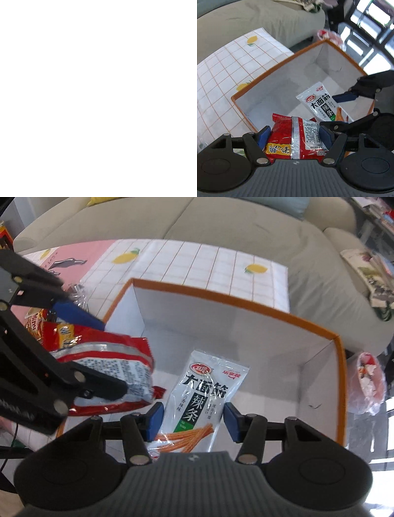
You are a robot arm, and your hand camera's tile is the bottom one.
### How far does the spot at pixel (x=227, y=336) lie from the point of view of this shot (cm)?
Roughly 29.4cm

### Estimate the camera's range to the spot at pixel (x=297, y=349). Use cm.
Roughly 26.3cm

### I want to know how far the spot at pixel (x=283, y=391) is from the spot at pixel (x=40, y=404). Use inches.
Roughly 12.4in

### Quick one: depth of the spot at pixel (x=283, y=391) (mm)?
Roughly 284mm

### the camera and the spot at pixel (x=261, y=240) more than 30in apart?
Nope

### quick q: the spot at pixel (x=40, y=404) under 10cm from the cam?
Yep

